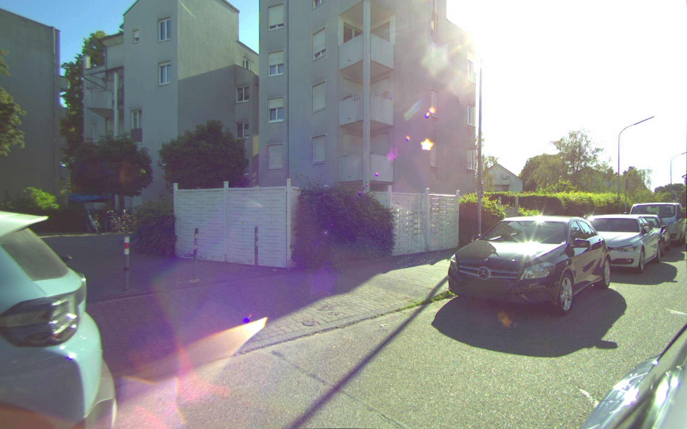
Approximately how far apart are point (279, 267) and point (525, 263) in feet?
16.9

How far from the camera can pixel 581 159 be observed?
54.9 metres

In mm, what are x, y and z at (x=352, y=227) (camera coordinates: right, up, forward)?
(329, -390, 8666)

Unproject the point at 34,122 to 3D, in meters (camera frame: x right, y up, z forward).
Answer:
(-26.96, 7.48, 31.43)

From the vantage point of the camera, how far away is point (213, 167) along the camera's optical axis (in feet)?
51.1

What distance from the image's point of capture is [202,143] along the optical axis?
1483 cm

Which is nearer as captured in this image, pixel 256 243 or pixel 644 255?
pixel 256 243

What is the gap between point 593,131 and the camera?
53926 millimetres

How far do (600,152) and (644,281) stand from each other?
5396cm

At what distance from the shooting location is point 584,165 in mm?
50898

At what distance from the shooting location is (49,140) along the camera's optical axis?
3240 cm

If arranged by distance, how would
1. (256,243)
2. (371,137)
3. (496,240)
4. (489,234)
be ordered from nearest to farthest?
1. (496,240)
2. (489,234)
3. (256,243)
4. (371,137)

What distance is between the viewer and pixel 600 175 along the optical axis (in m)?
54.3

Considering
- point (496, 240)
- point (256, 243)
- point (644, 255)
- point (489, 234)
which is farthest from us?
point (644, 255)

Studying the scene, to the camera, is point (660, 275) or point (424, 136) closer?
point (660, 275)

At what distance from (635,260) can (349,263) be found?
6.89 metres

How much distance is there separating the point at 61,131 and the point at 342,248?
1702 inches

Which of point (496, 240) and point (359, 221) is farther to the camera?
point (359, 221)

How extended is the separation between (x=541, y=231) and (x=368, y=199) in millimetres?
4072

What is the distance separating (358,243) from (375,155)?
8387 millimetres

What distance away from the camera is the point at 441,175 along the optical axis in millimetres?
20200

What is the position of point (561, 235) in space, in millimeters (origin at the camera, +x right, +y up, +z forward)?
(4296, -468, 6860)

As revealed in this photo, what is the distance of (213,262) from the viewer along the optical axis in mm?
8817
